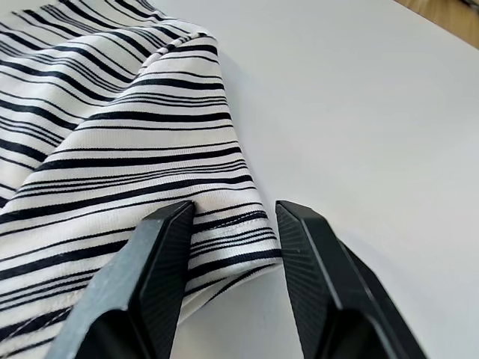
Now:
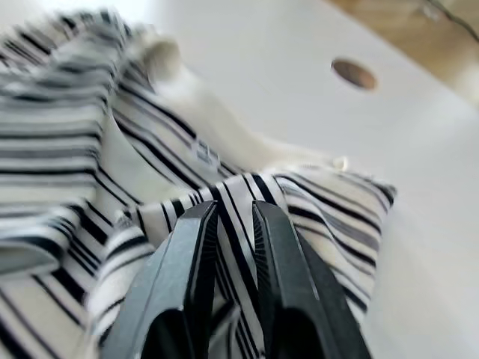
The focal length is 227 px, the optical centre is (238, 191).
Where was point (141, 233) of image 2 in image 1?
moved
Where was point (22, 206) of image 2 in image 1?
out of view
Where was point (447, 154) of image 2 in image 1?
out of view
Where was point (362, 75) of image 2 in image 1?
out of view
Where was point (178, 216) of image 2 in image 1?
moved
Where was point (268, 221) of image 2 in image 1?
on the gripper
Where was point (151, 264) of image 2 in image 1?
on the gripper
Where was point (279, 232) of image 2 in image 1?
on the gripper
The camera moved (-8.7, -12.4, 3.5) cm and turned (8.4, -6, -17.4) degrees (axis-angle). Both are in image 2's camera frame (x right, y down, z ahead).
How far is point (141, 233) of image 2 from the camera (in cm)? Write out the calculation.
In image 1: it moved, so can't triangulate
Estimated depth ≈ 8.6 cm
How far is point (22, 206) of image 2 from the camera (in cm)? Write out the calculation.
In image 1: out of view, so can't triangulate
Estimated depth ≈ 9.1 cm
